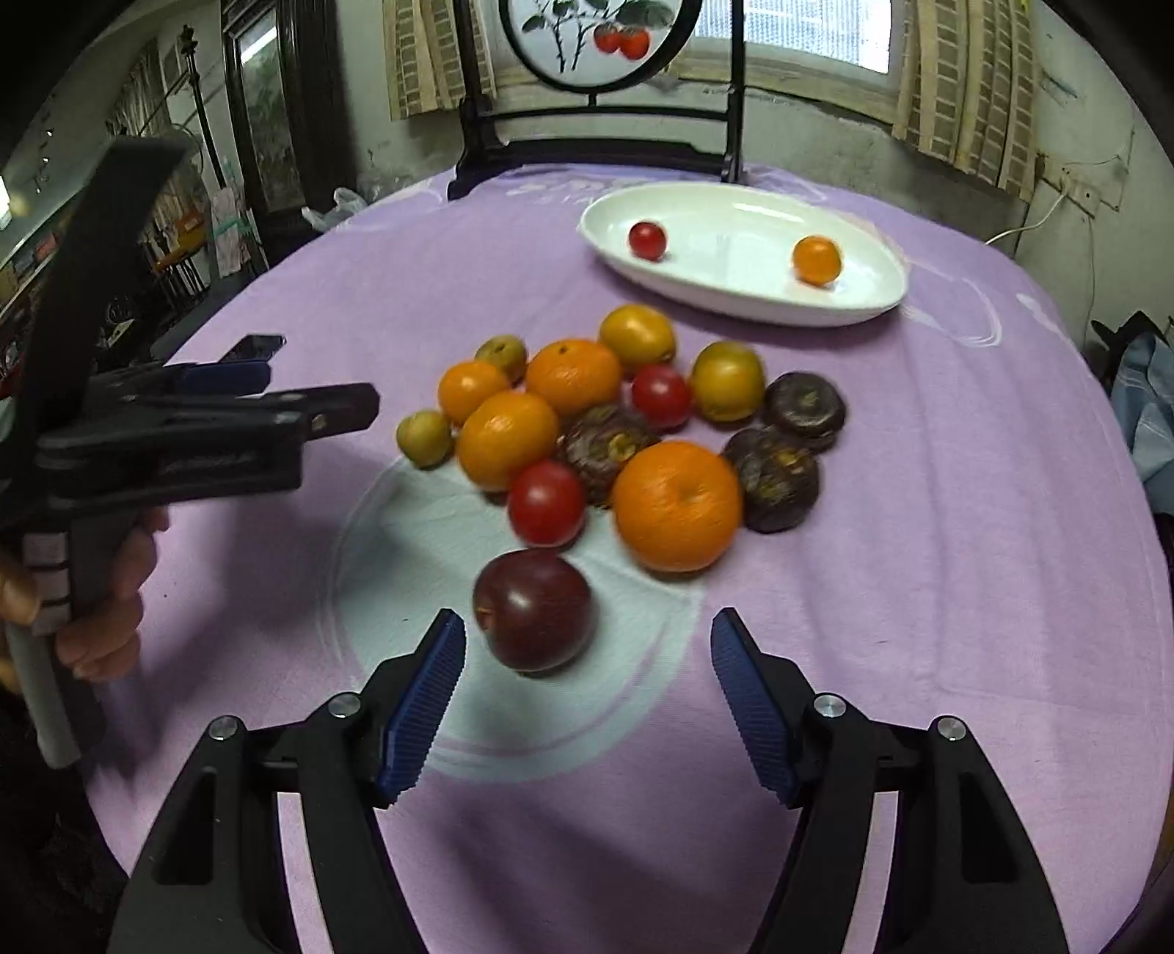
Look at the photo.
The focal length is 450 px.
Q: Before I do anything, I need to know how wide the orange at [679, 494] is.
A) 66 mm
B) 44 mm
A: B
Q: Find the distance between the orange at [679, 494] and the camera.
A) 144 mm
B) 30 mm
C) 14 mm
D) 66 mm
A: A
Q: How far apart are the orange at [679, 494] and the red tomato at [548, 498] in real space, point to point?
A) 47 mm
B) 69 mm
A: A
